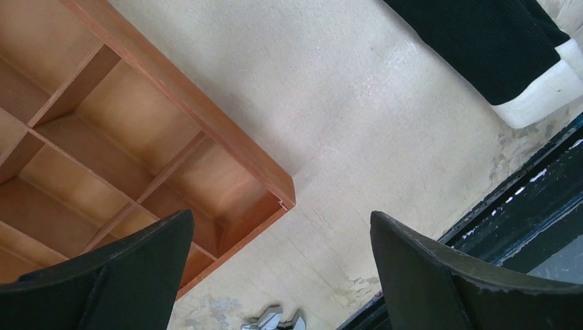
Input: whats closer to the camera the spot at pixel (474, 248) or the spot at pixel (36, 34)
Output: the spot at pixel (36, 34)
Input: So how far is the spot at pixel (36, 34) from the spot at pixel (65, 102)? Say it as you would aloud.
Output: six centimetres
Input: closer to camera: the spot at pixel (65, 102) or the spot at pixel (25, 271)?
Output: the spot at pixel (65, 102)
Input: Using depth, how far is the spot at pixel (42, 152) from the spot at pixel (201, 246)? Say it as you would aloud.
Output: sixteen centimetres
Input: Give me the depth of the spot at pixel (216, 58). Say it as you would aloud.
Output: twenty-three centimetres
